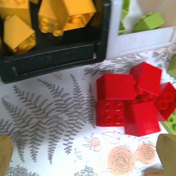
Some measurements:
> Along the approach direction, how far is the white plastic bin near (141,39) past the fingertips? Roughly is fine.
13 centimeters.
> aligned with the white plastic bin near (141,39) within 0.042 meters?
No.
